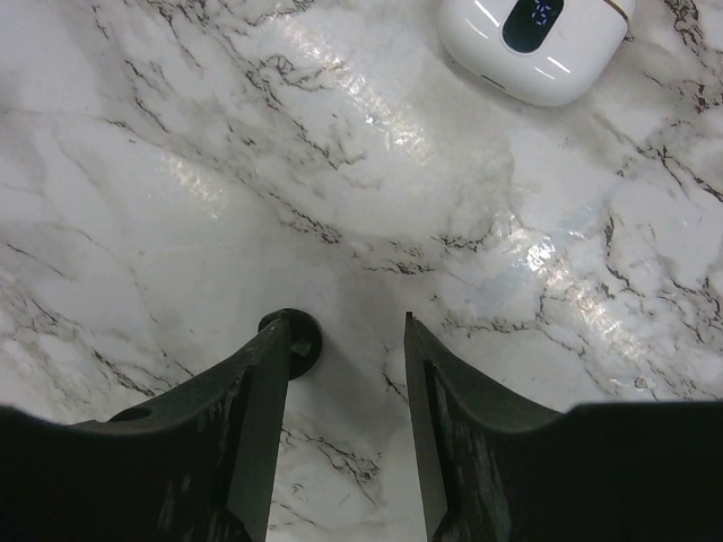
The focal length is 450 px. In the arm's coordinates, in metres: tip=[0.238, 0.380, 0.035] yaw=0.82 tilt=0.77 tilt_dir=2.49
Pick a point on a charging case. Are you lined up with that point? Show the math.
Charging case: pixel (543, 51)
Spot straight below the gripper: (353, 320)
Gap right in the image ≈ 0.060 m
Gap up in the image ≈ 0.086 m
Image right, in the arm's axes = (cos(yaw), sin(yaw)) = (cos(0.82), sin(0.82)) = (0.682, 0.731)
Image up, in the arm's axes = (-sin(yaw), cos(yaw)) = (-0.731, 0.682)
Move = gap right × image right + gap up × image up = 0.060 × (0.682, 0.731) + 0.086 × (-0.731, 0.682) = (-0.022, 0.103) m
Goal = tip + move = (0.238, 0.380) + (-0.022, 0.103) = (0.216, 0.483) m
Length of the move = √((-0.022)² + 0.103²) = 0.105 m
Lined up (within 0.02 m)? 0.105 ≥ 0.02, so no
